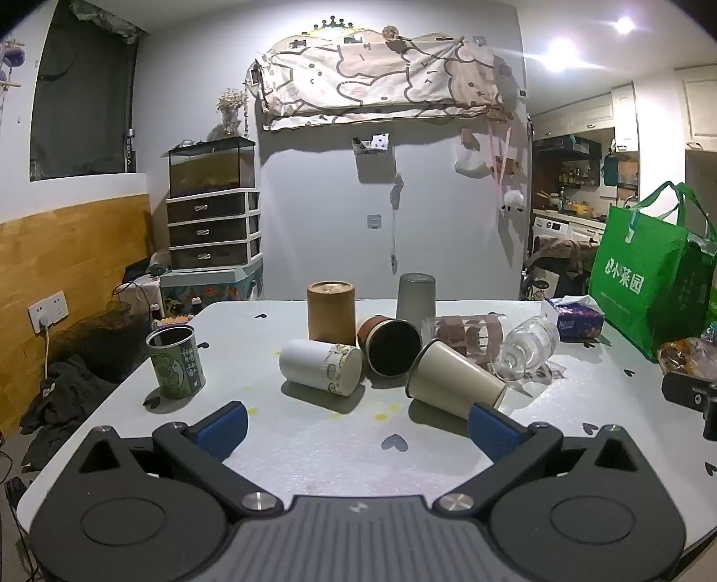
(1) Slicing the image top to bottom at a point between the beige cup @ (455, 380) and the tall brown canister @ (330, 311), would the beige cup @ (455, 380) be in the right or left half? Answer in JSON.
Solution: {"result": "right"}
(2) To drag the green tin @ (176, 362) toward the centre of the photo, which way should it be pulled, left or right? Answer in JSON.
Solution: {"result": "right"}
